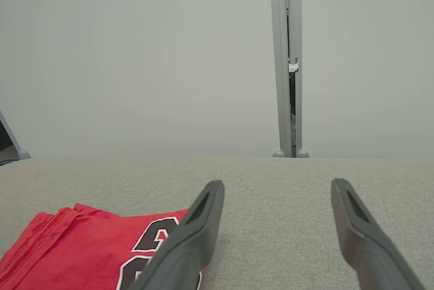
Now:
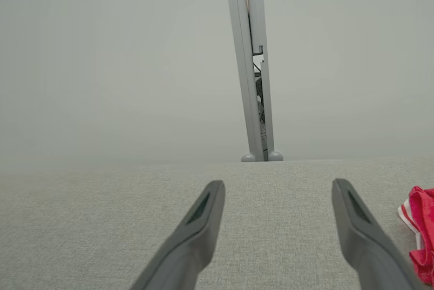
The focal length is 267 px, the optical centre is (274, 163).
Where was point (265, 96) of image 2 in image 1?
[297, 95]
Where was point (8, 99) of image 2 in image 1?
[77, 88]
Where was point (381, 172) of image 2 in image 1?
[393, 170]
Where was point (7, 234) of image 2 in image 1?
[109, 196]
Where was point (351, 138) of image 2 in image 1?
[372, 139]
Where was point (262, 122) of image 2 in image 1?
[292, 120]
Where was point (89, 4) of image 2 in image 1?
[154, 13]
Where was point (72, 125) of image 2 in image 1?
[129, 113]
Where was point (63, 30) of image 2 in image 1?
[129, 33]
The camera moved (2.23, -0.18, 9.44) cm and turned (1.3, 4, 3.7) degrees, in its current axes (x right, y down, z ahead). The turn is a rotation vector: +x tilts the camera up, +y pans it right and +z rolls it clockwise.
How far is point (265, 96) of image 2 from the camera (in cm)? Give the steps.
Same point in image 1: (297, 95)
Lens distortion: small
Without the rotation = (297, 95) rotated by (-1.3, -4, -3.7) degrees = (274, 101)
Disparity in x = 274 − 265 = 9 px, too small to triangulate
Estimated depth ≈ 64.9 cm
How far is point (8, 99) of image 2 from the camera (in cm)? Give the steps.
Same point in image 1: (77, 88)
Lens distortion: too large to triangulate
Estimated depth ≈ 67.5 cm
